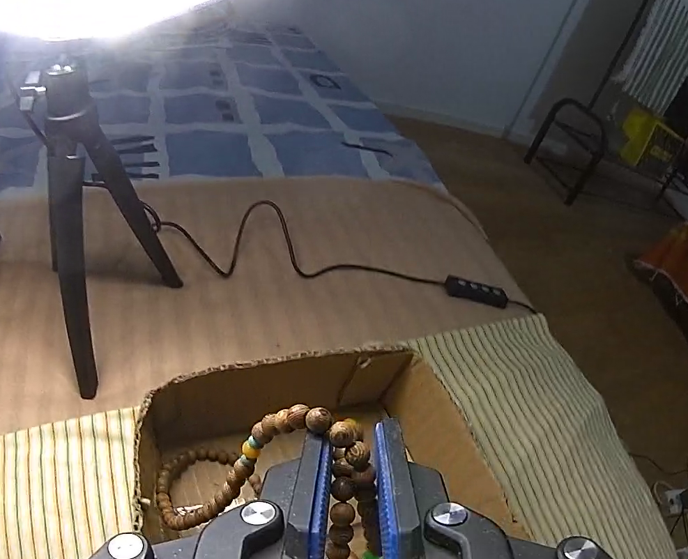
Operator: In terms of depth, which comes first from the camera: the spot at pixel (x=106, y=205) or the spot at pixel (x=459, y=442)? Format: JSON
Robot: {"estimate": "spot at pixel (x=459, y=442)"}
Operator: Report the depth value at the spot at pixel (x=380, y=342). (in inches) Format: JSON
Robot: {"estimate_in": 13.4}
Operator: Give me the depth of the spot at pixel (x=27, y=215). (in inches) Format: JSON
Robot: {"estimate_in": 13.2}
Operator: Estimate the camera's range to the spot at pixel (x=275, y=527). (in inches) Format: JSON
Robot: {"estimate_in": 2.8}
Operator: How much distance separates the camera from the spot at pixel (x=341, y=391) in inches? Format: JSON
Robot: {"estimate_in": 10.3}
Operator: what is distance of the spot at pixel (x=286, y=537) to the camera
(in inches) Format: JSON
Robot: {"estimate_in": 2.8}
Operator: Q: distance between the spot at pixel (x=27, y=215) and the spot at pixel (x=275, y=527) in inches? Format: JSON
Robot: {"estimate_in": 16.3}
